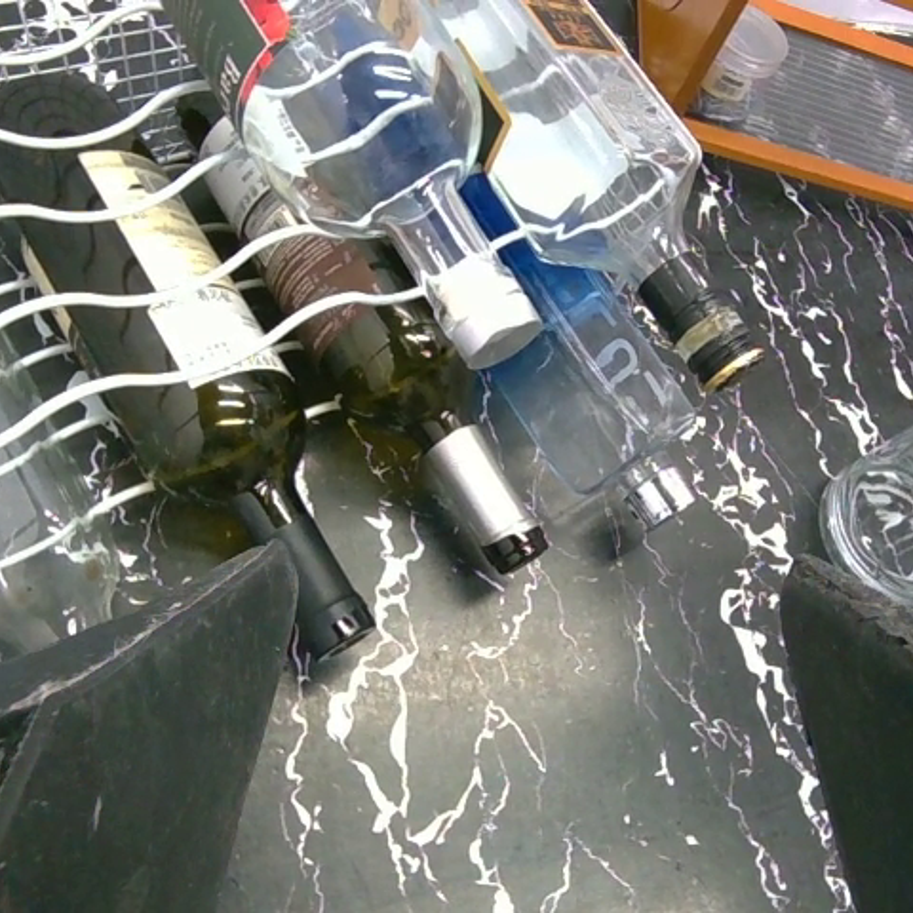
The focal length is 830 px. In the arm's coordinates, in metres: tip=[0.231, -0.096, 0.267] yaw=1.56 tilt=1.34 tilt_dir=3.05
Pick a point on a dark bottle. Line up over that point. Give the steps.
Dark bottle: at (383, 352)
Going straight down, the gripper lands at: (358, 738)
Error right in the image: about -0.013 m (measured in the arm's xy plane; from this camera angle, the point appears right of the landing spot)
Error up in the image: about 0.163 m
Image right, in the arm's axes = (cos(yaw), sin(yaw)) = (cos(1.56), sin(1.56)) = (0.011, 1.000)
Image up, in the arm's axes = (-sin(yaw), cos(yaw)) = (-1.000, 0.011)
Move = error right * image right + error up * image up = -0.013 * (0.011, 1.000) + 0.163 * (-1.000, 0.011) = (-0.163, -0.011) m
New position = tip + move = (0.231, -0.096) + (-0.163, -0.011) = (0.068, -0.107) m
Length of the move = sqrt((-0.163)^2 + (-0.011)^2) = 0.163 m
Already lined up (within 0.02 m)? 0.163 >= 0.02, so no
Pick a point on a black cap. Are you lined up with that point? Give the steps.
Black cap: at (708, 331)
Going straight down, the gripper lands at: (358, 738)
Error right in the image: about 0.104 m
Error up in the image: about 0.139 m
Image right, in the arm's axes = (cos(yaw), sin(yaw)) = (cos(1.56), sin(1.56)) = (0.011, 1.000)
Image up, in the arm's axes = (-sin(yaw), cos(yaw)) = (-1.000, 0.011)
Move = error right * image right + error up * image up = 0.104 * (0.011, 1.000) + 0.139 * (-1.000, 0.011) = (-0.138, 0.106) m
New position = tip + move = (0.231, -0.096) + (-0.138, 0.106) = (0.093, 0.010) m
Length of the move = sqrt((-0.138)^2 + 0.106^2) = 0.174 m
Lined up (within 0.02 m)? 0.174 >= 0.02, so no
